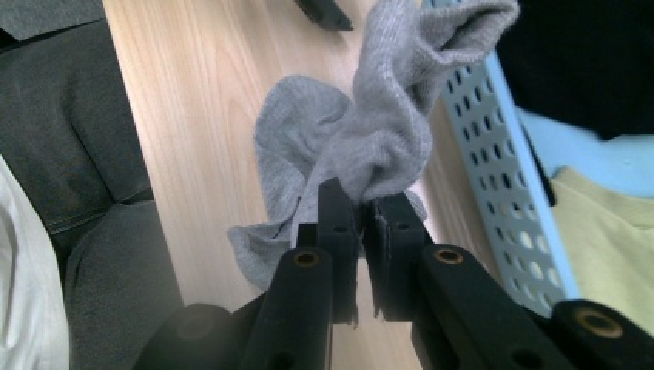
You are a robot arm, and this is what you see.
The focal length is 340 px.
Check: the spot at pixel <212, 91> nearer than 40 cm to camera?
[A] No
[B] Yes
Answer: [B] Yes
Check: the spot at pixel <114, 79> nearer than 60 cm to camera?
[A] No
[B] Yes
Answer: [B] Yes
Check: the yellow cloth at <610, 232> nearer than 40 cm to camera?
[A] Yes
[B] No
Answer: [A] Yes
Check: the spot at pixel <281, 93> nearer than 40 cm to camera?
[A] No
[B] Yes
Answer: [B] Yes
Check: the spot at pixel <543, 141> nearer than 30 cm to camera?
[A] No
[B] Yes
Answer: [B] Yes
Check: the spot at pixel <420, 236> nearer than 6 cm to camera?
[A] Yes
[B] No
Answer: [B] No
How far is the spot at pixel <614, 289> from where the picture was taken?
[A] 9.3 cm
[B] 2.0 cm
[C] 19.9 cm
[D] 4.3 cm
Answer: [C] 19.9 cm
